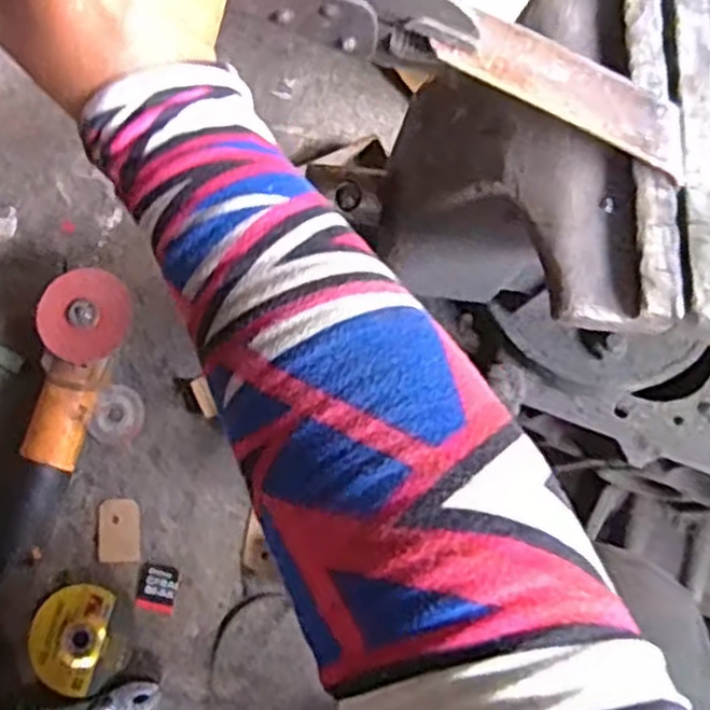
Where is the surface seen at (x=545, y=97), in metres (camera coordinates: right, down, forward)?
(0.076, -0.106, 0.336)

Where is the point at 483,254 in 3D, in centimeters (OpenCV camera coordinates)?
(6.9, -5.8, 46.6)

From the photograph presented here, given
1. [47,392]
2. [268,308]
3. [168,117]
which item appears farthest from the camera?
[47,392]

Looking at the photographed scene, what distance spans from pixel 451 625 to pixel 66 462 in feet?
2.223

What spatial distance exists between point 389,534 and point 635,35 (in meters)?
0.282

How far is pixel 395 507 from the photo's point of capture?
20.6cm

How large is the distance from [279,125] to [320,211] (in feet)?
2.415

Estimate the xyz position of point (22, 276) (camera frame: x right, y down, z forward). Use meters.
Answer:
(-0.371, -0.087, 0.858)

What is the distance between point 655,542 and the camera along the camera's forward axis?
0.715m

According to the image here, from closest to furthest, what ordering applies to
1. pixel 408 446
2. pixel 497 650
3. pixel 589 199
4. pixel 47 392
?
pixel 497 650, pixel 408 446, pixel 589 199, pixel 47 392

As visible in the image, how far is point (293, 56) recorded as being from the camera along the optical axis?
38.38 inches

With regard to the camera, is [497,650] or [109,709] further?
[109,709]

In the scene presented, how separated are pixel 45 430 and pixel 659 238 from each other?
1.994ft

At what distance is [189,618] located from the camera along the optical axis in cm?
81.9

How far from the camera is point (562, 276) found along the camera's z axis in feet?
1.177

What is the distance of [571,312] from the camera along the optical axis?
1.181 feet

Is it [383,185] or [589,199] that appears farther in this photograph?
[383,185]

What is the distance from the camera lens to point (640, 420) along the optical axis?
0.604 meters

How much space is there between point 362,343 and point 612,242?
0.589 ft

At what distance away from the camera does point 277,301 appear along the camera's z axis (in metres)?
0.237

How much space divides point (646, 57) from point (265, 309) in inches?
9.56

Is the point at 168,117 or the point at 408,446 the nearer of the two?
the point at 408,446

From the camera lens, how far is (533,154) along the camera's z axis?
1.225 feet
